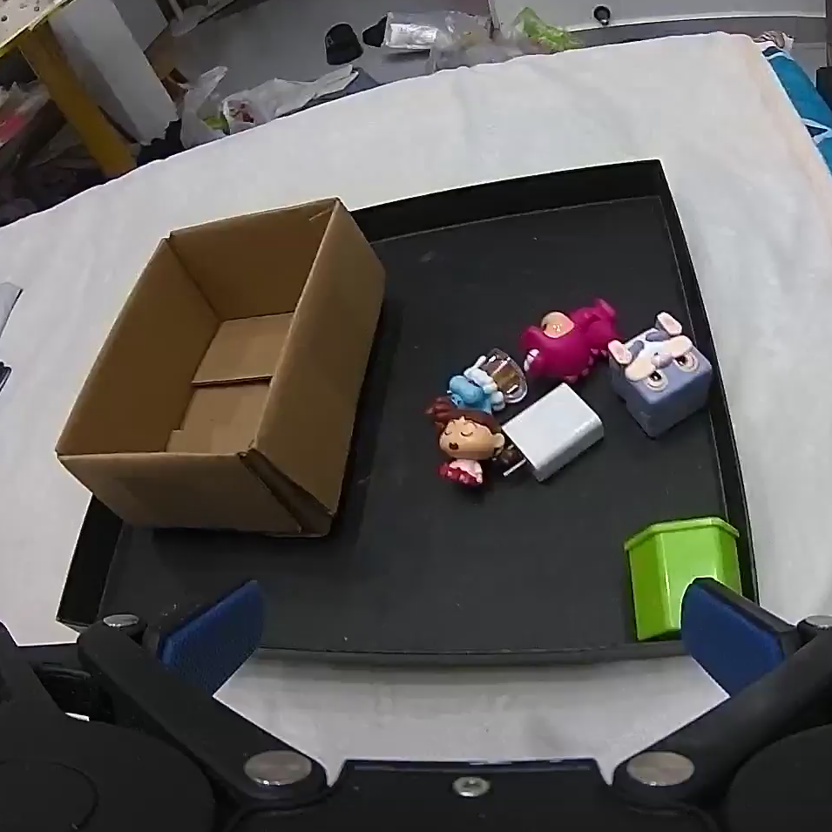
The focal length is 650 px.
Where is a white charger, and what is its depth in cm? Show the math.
Position in the image: (561, 426)
Opposite edges: (522, 453), (588, 405)
Size in the image = sqrt((588 - 522)**2 + (453 - 405)**2) = 82 px
Actual size ~ 4.7 cm
Depth = focal length * actual size / size in the image = 650 * 4.7 / 82 = 37.3 cm
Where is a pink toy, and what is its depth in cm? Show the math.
Position in the image: (561, 348)
Opposite edges: (563, 313), (580, 378)
Size in the image = sqrt((580 - 563)**2 + (378 - 313)**2) = 67 px
Actual size ~ 4.1 cm
Depth = focal length * actual size / size in the image = 650 * 4.1 / 67 = 39.8 cm
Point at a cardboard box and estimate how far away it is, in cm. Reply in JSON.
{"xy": [213, 410], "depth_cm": 45.3}
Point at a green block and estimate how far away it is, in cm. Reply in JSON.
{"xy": [667, 556], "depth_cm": 28.0}
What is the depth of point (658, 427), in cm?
35.8
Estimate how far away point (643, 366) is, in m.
0.346
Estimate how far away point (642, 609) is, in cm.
28.8
